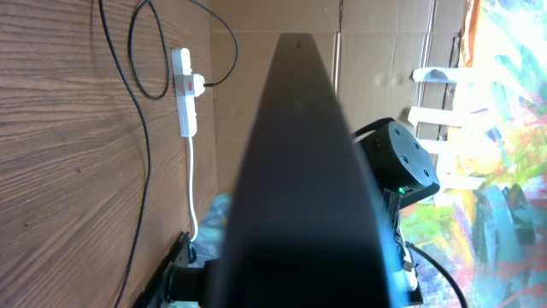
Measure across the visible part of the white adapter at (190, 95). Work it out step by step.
Real span: about 20.3 cm
Endpoints: (184, 48), (195, 132)
Apparent span = sqrt((195 - 184)^2 + (132 - 48)^2) = 85 px
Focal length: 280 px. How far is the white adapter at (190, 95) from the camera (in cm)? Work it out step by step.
Depth = focal length * real span / apparent span = 280 * 20.3 / 85 = 66.9 cm
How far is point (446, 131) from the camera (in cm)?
103.2
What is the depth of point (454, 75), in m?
0.977
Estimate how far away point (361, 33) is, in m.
0.950
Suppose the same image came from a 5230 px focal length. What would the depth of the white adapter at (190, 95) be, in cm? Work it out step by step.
Depth = focal length * real span / apparent span = 5230 * 20.3 / 85 = 1249.0 cm
